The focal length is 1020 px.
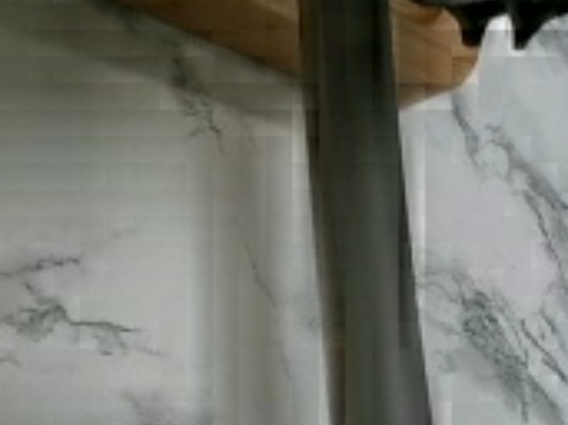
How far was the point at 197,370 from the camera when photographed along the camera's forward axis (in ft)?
0.67

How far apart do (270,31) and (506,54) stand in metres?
0.10

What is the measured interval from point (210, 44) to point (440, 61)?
2.15 inches

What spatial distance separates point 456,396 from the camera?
0.821 feet

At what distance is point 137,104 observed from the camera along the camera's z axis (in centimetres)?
21.0

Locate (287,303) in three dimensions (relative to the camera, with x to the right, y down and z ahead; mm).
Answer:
(1, 20, 224)

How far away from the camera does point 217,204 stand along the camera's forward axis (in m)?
0.22

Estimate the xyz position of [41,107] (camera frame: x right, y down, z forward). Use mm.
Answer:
(-46, -20, 196)

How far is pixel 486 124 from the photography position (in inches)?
11.03

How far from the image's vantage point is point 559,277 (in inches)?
11.28

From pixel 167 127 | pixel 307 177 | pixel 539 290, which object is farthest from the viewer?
pixel 539 290

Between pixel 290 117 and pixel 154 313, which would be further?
pixel 290 117

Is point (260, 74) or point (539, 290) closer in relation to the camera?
point (260, 74)

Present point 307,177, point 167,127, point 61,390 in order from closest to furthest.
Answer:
point 61,390 → point 167,127 → point 307,177

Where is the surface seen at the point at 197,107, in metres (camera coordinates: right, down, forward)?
(-0.018, -0.022, 0.219)

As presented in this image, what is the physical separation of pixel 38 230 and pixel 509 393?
0.13 m

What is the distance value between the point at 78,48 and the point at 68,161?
0.078ft

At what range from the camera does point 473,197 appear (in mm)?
270

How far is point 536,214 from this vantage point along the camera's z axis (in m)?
0.28

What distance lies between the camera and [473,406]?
253 mm

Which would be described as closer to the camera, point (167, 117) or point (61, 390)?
point (61, 390)

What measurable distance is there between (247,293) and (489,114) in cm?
10.2

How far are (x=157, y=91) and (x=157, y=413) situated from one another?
6.6 centimetres
